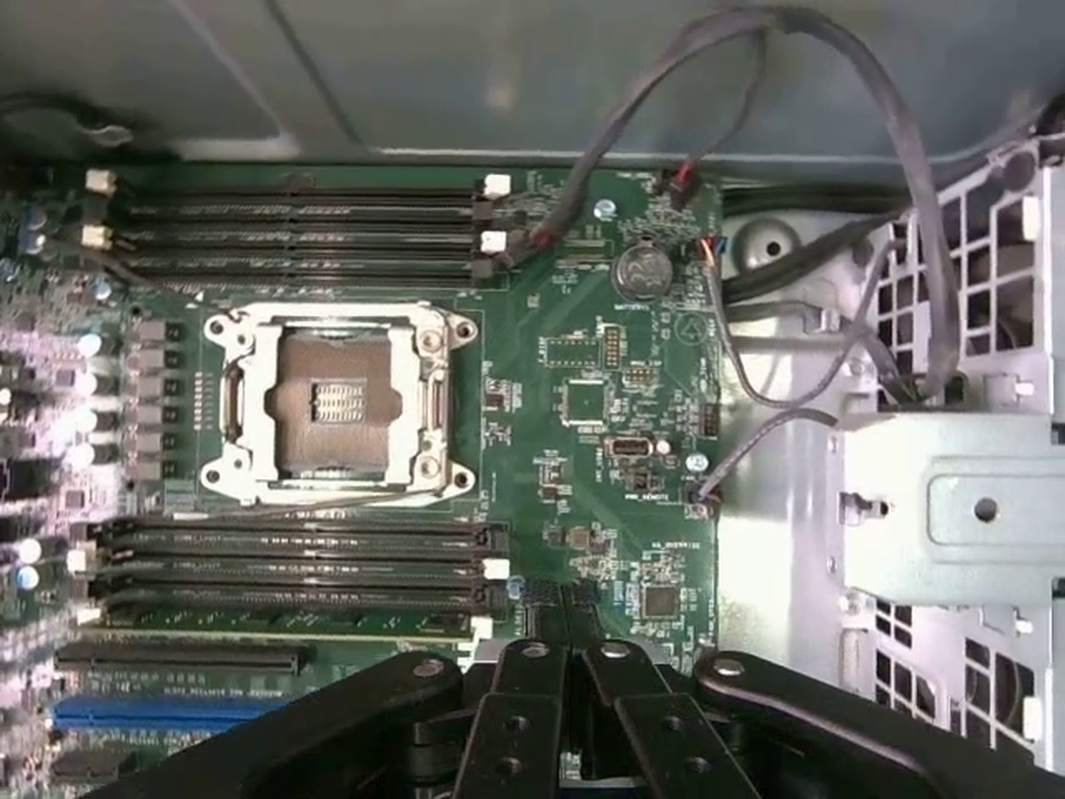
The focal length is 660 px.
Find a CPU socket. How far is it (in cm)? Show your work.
Position in the image: (335, 403)
Edges: (221, 402), (449, 404)
Apparent size = sqrt((449 - 221)^2 + (404 - 402)^2) = 228 px
Actual size: about 8.5 cm
Distance = focal length * actual size / apparent size = 660 * 8.5 / 228 = 24.6 cm
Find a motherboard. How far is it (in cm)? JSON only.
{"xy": [312, 440], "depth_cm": 24.5}
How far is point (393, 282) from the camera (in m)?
0.25
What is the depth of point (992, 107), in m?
0.21
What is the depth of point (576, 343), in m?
0.25
